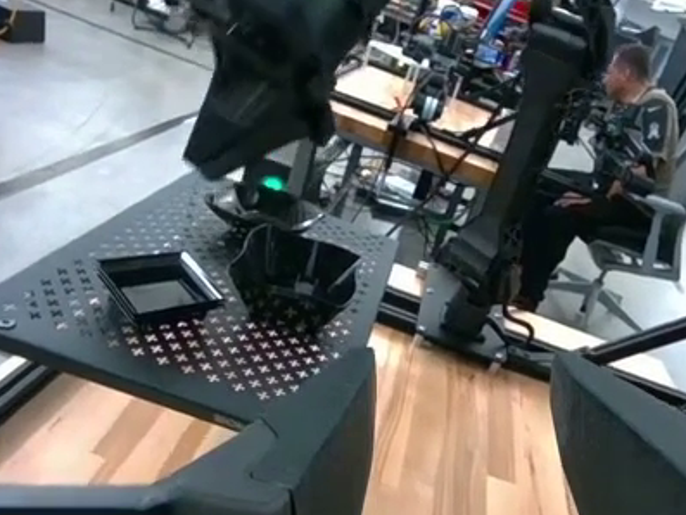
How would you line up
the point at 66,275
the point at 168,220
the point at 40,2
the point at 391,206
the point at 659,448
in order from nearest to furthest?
the point at 659,448, the point at 66,275, the point at 168,220, the point at 391,206, the point at 40,2

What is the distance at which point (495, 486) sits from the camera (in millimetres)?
534

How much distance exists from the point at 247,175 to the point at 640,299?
9.701 ft

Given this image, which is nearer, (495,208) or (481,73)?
(495,208)

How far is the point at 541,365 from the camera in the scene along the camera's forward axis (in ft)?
2.350

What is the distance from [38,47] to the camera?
3.998m

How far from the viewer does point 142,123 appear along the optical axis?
135.58 inches

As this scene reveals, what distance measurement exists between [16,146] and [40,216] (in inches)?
25.43

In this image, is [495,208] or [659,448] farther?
[495,208]

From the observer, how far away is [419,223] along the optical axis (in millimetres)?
2632

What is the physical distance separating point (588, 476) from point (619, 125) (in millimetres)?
1915

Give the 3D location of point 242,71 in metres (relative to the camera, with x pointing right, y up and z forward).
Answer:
(-0.056, 0.108, 0.342)

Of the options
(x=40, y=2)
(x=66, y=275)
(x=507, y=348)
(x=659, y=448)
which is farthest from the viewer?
(x=40, y=2)

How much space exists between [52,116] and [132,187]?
0.799 meters

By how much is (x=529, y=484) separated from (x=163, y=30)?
5.671 metres

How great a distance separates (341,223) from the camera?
60.5 cm

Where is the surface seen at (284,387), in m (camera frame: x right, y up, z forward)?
(-0.036, -0.083, 0.359)

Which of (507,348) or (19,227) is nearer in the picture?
(507,348)

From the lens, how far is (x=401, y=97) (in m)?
1.898

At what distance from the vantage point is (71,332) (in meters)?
0.356

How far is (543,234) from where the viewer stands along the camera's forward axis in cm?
185.9

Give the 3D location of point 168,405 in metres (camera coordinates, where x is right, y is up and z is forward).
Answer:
(-0.099, -0.086, 0.337)

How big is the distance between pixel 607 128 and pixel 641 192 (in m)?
0.383
